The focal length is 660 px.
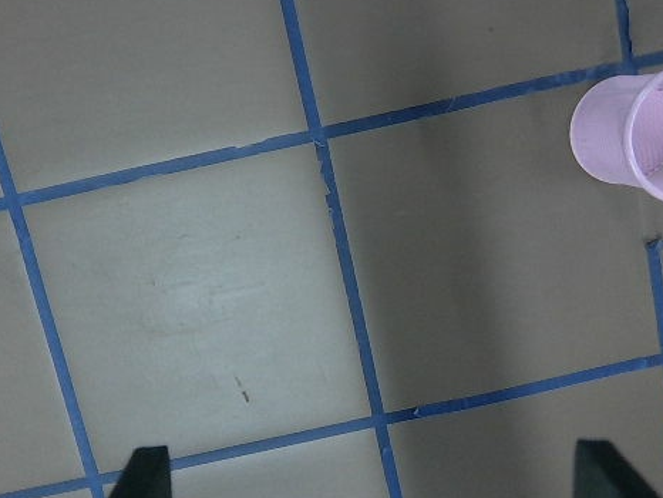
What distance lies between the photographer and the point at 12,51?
47.9 centimetres

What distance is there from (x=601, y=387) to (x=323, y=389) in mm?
228

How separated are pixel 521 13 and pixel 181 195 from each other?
0.291 meters

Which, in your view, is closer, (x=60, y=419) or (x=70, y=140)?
(x=70, y=140)

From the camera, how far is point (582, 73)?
50.0cm

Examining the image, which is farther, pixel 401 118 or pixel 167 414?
pixel 167 414

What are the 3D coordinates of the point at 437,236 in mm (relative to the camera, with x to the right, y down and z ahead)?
(83, -10, 522)

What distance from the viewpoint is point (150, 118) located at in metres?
0.493

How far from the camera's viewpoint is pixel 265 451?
552 mm

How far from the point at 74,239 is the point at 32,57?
0.460 ft

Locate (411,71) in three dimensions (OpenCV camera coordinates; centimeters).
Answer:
(6.1, -13.4, 49.4)

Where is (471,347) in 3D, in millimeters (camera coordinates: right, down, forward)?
(113, 80, 542)

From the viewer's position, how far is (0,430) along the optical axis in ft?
1.766

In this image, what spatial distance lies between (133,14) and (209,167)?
0.125 metres

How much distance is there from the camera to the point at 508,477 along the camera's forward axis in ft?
1.858

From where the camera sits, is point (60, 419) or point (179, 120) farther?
point (60, 419)

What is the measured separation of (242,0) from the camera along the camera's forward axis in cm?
47.9

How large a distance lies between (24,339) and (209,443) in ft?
0.559

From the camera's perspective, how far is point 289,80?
0.492 metres

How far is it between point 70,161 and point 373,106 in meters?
0.235

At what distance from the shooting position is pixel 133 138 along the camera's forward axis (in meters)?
0.496
